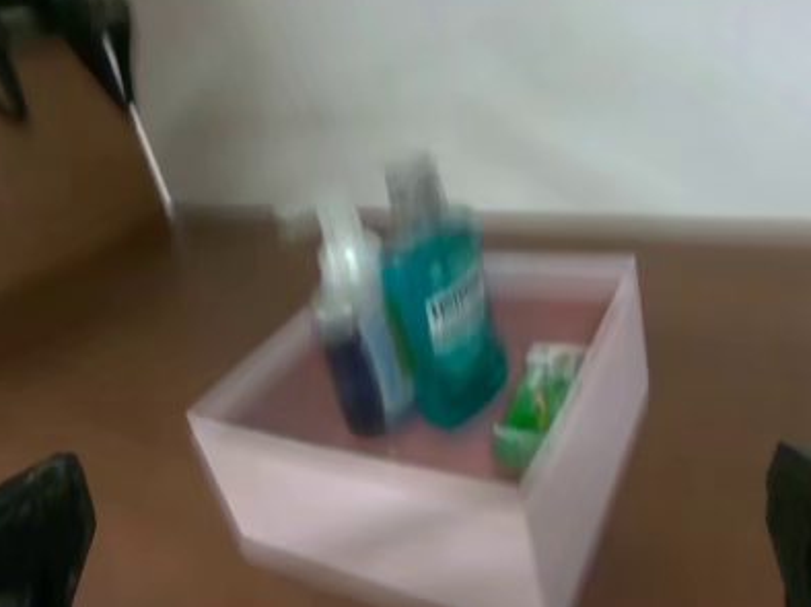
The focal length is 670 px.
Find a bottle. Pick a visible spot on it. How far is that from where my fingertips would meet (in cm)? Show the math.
Where the fingertips would meet: at (410, 487), depth ≈ 9.5 cm
Bottle: at (439, 305), depth ≈ 40.1 cm
Forward = object depth − fingertip depth = 40.1 − 9.5 = 30.6 cm
Right of the fingertips ≈ 1.7 cm
Down from the fingertips ≈ 0.3 cm
Distance = √(forward² + right² + down²) = √(30.6² + 1.7² + 0.3²) = 30.6 cm
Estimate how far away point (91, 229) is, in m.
1.019
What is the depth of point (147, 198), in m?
1.100
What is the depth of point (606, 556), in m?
0.326
